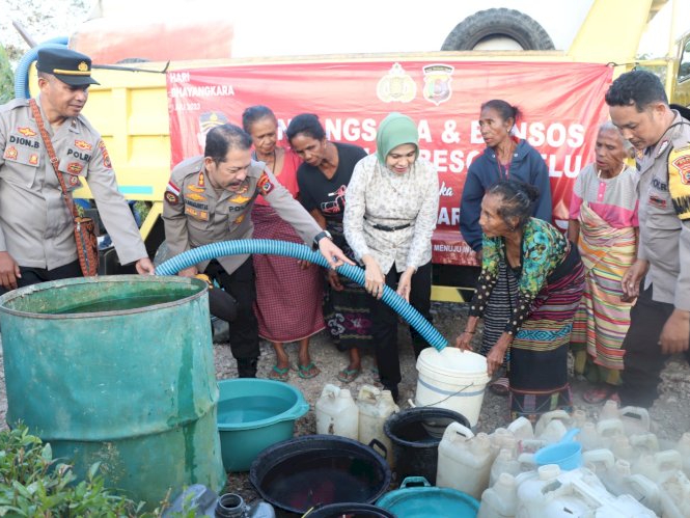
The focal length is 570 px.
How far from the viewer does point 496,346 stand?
2936 mm

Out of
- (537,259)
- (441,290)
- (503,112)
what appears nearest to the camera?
(537,259)

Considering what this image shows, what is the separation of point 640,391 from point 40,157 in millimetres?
3395

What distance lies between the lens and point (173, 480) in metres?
2.02

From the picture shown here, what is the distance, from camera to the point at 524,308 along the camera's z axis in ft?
9.39

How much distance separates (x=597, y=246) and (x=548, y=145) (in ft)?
2.53

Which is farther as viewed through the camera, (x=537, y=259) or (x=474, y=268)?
(x=474, y=268)

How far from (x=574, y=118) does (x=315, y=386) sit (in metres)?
2.43

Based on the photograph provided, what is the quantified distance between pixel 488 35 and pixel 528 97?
3.36 feet

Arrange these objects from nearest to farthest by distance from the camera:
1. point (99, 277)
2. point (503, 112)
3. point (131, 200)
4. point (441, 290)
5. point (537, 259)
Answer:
point (99, 277) → point (537, 259) → point (503, 112) → point (441, 290) → point (131, 200)

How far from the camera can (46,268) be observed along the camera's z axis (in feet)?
9.51

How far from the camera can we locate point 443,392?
9.48ft

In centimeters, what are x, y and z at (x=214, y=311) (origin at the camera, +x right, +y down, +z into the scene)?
(-73, 29, 319)

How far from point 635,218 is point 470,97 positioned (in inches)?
51.5

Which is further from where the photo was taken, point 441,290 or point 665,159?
point 441,290

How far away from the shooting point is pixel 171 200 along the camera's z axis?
3.11 metres

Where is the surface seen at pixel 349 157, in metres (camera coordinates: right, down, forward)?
(0.03, -0.65, 3.62)

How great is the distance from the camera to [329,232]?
148 inches

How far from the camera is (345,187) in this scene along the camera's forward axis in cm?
360

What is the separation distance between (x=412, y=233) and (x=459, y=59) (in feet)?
4.39

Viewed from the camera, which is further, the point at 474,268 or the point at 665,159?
the point at 474,268

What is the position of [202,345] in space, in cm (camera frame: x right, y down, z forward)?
(-51, 31, 205)

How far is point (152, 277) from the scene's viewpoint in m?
2.35
